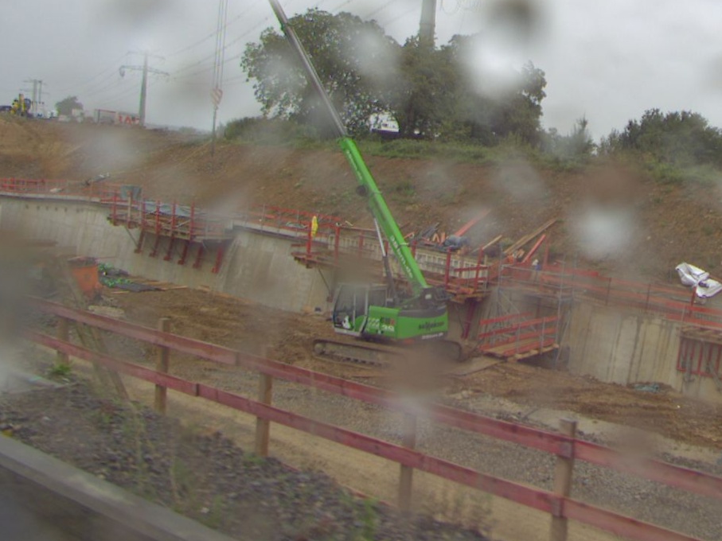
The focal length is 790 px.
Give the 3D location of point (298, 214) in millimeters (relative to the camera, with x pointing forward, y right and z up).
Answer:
(51564, -3816, 3470)

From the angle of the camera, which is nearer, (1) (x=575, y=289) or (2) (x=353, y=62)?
(1) (x=575, y=289)

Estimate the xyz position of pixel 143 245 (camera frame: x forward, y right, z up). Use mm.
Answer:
(57676, -14386, 1747)

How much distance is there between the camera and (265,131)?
72.0 metres

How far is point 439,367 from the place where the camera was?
27.8 meters

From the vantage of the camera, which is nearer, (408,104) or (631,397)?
(631,397)

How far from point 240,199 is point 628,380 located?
34.4m

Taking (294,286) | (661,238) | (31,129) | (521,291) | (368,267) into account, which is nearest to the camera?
(31,129)

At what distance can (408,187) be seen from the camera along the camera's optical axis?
5005 centimetres

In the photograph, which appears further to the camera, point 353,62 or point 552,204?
point 353,62

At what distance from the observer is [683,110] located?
6570 centimetres

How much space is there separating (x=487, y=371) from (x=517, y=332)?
7560 mm

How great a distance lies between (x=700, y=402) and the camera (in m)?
24.1

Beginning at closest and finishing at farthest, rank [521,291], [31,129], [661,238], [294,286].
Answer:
[31,129], [521,291], [661,238], [294,286]

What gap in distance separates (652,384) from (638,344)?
6.57 feet

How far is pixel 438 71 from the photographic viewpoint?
73.4 meters

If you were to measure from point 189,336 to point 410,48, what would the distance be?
4905 cm

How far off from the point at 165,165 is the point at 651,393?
56.2 meters

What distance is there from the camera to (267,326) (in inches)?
1344

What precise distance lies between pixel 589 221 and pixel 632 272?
19.3 feet

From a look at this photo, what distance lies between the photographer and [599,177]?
43.6 m

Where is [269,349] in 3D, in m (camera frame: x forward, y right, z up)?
(30.71, -3.25, -2.81)

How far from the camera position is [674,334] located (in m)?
29.4
